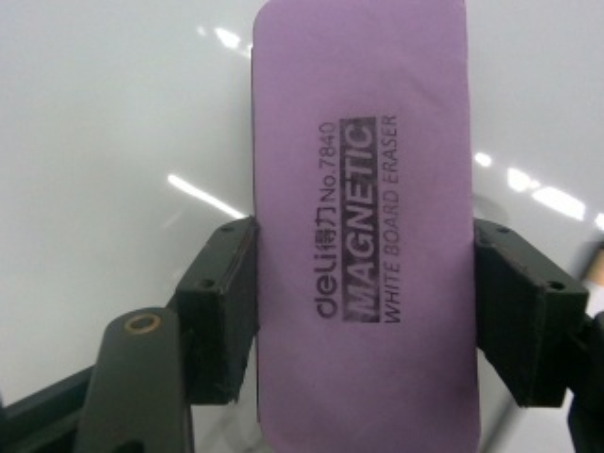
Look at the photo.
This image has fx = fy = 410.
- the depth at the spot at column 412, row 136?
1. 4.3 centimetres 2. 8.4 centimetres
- 2
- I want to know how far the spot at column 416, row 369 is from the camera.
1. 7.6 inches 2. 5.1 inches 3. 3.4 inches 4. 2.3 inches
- 3
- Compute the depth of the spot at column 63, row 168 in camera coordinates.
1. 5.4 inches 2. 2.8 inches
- 1
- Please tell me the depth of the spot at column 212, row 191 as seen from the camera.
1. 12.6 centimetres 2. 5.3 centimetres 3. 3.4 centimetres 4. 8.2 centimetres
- 1
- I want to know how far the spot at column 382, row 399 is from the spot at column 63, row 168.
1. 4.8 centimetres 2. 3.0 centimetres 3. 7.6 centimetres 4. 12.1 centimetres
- 4
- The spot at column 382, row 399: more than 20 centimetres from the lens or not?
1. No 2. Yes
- 1
